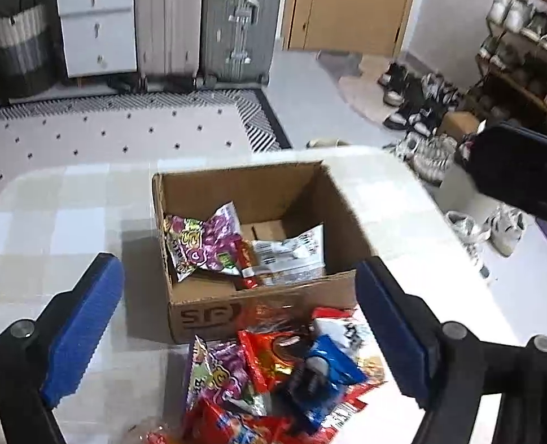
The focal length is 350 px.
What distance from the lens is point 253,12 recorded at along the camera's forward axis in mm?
1498

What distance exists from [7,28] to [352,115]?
1.88m

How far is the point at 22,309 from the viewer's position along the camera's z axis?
0.32 m

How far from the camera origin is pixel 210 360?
327mm

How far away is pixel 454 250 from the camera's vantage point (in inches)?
19.73

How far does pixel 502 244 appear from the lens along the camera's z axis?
1209mm

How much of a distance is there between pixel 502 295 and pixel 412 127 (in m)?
1.00

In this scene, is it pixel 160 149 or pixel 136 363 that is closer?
pixel 136 363

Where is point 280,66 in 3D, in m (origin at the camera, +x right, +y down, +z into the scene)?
(0.059, -0.968, 2.023)

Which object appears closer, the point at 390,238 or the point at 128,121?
the point at 390,238

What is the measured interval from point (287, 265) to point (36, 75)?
1844 mm

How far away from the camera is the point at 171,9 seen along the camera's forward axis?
1.40 metres

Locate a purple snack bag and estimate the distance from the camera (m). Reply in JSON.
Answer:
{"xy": [201, 249], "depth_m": 0.431}

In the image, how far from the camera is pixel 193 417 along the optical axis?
284 millimetres

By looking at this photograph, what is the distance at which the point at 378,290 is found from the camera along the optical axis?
0.11 metres

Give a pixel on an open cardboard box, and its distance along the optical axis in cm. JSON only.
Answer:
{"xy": [294, 302], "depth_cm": 33.4}

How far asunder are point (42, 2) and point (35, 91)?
51.1 cm

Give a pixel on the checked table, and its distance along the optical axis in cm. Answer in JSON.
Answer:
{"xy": [52, 218], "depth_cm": 41.7}

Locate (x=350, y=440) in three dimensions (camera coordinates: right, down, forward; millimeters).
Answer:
(83, 228, 302)

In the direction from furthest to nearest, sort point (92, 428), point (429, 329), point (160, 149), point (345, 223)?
point (160, 149), point (345, 223), point (92, 428), point (429, 329)
